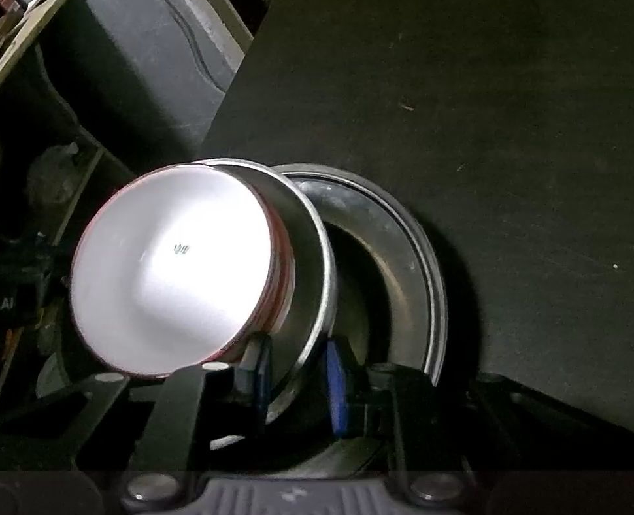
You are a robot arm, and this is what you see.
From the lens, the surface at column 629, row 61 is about 0.220 m away.
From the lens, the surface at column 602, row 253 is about 0.186 m away.
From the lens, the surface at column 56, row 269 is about 0.199 m away.
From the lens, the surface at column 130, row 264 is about 0.172 m away.
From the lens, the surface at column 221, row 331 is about 0.149 m away.
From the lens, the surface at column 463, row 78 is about 0.261 m away.
